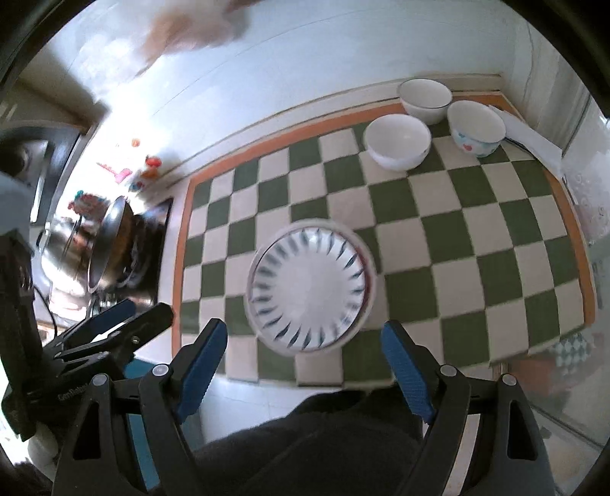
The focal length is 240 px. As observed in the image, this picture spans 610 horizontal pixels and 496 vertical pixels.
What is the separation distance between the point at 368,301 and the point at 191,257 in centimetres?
43.4

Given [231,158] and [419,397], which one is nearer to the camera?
[419,397]

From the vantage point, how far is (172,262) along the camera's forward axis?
0.57 metres

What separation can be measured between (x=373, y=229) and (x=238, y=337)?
0.32 meters

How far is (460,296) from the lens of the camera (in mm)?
294

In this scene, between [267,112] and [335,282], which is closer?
[335,282]

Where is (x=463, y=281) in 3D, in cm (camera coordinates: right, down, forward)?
(24.0, 3.7, 29.9)

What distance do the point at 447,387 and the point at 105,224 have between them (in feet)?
3.12

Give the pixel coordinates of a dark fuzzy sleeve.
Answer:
(317,446)

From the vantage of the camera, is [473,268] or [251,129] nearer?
[473,268]

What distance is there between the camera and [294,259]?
0.40 metres

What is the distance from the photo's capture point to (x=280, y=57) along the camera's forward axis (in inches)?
13.80

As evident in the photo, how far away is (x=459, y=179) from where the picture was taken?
1.108ft

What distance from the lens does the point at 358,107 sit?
471 mm

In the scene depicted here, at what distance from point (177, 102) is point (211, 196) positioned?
0.889 feet

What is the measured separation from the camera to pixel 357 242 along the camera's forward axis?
1.129ft

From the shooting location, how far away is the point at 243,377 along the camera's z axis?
393 millimetres

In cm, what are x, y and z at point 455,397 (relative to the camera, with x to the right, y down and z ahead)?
(4.9, 4.5, 5.5)
